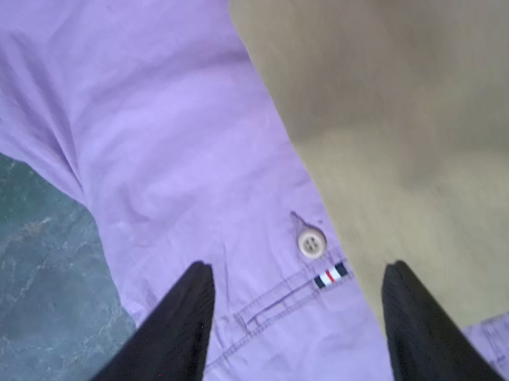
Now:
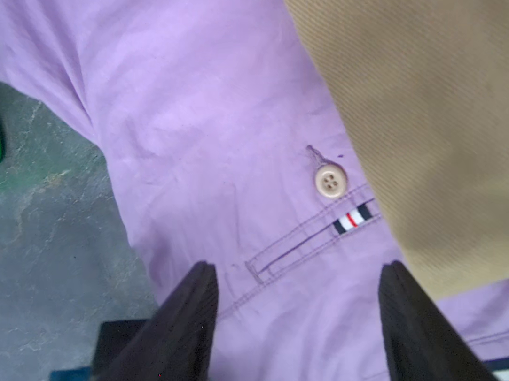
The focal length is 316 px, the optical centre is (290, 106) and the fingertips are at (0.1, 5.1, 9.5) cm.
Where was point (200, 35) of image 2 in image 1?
[195, 116]
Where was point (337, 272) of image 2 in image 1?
[318, 321]
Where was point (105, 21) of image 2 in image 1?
[100, 97]
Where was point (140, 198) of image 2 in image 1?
[133, 260]
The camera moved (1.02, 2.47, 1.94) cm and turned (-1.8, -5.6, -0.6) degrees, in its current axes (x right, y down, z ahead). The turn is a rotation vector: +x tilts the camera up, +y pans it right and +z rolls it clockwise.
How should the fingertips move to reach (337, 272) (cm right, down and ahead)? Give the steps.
In image 1: (318, 321)
Lens distortion: small, but non-square pixels can throw off triangulation
Estimated depth ≈ 15.6 cm
Right of the camera ≈ 2.3 cm
Down from the camera ≈ 7.7 cm
From the fingertips = (right, down, depth) - fingertips = (2.3, 7.7, 15.6) - (0.1, 5.1, 9.5) = (2.2, 2.6, 6.1) cm
Between the fingers? no
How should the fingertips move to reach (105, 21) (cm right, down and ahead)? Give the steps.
In image 1: (100, 97)
Lens distortion: small, but non-square pixels can throw off triangulation
Estimated depth ≈ 17.0 cm
Right of the camera ≈ -10.0 cm
Down from the camera ≈ -4.2 cm
From the fingertips = (right, down, depth) - fingertips = (-10.0, -4.2, 17.0) - (0.1, 5.1, 9.5) = (-10.1, -9.3, 7.5) cm
Between the fingers? no
